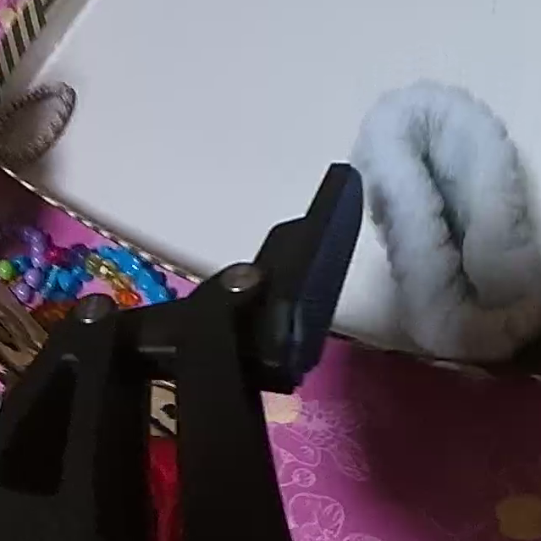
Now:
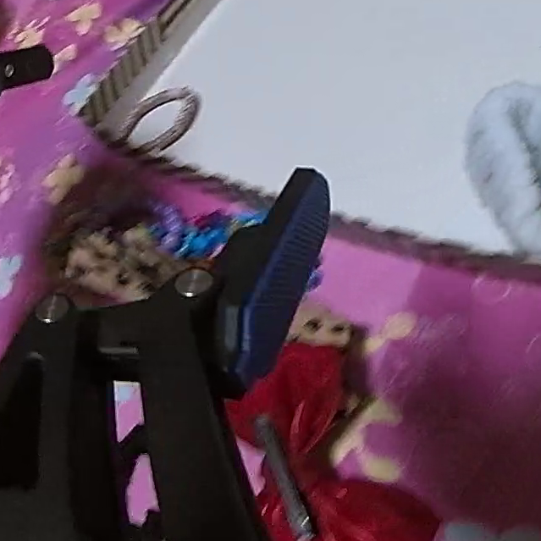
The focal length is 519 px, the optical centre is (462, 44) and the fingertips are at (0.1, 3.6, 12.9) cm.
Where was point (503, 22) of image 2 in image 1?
out of view
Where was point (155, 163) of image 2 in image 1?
[26, 178]
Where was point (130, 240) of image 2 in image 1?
out of view
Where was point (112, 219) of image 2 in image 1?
out of view
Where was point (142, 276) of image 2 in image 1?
out of view
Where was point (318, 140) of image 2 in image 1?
[202, 150]
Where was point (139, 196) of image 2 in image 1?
[11, 219]
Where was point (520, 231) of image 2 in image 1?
[423, 318]
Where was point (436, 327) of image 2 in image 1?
[326, 416]
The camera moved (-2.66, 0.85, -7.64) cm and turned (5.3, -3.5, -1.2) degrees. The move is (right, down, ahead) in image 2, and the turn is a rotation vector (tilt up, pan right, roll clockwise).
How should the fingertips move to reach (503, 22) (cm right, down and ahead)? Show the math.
In image 1: out of view, so can't triangulate
Estimated depth ≈ 32.9 cm
Right of the camera = (x - centre x) · depth / focal length = (503 - 462) · 32.9 / 519 = 2.6 cm
Down from the camera = (y - centre y) · depth / focal length = (22 - 44) · 32.9 / 519 = -1.4 cm
Offset = (right, down, depth) - fingertips = (2.6, -1.4, 32.9) - (0.1, 3.6, 12.9) = (2.5, -5.0, 20.0) cm
Between the fingers? no
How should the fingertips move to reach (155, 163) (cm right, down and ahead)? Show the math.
In image 1: (26, 178)
Lens distortion: too large to triangulate
Estimated depth ≈ 26.0 cm
Right of the camera ≈ -18.0 cm
Down from the camera ≈ 7.0 cm
Offset = (right, down, depth) - fingertips = (-18.0, 7.0, 26.0) - (0.1, 3.6, 12.9) = (-18.1, 3.4, 13.1) cm
Between the fingers? no
